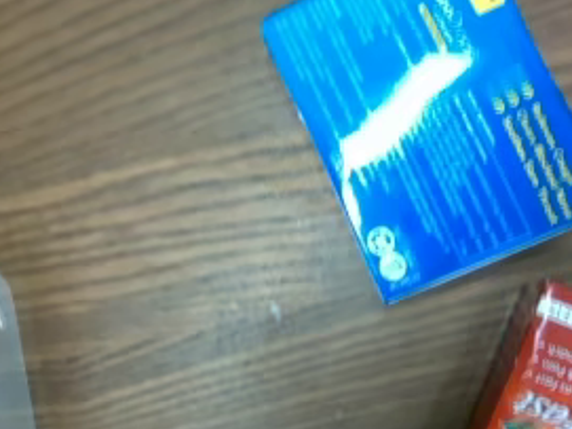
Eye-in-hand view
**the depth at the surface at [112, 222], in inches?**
About 11.1 inches.

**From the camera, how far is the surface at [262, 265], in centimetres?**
About 27.5 centimetres.

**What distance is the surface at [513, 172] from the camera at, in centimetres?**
About 23.9 centimetres.

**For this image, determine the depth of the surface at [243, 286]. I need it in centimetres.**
About 27.5 centimetres.

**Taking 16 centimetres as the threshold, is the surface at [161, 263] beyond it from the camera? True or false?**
True.

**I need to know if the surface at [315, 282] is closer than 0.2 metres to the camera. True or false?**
False.

